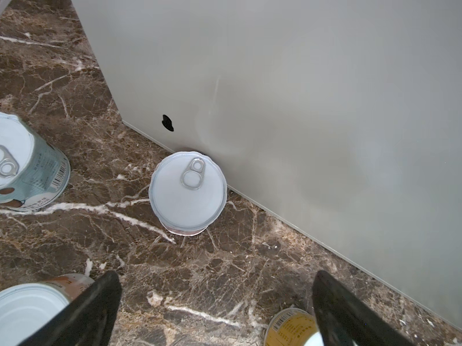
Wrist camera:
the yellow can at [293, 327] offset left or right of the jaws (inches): right 3.0
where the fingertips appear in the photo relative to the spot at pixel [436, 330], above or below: above
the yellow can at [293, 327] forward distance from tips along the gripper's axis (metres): 0.042
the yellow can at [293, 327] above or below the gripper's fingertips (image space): below
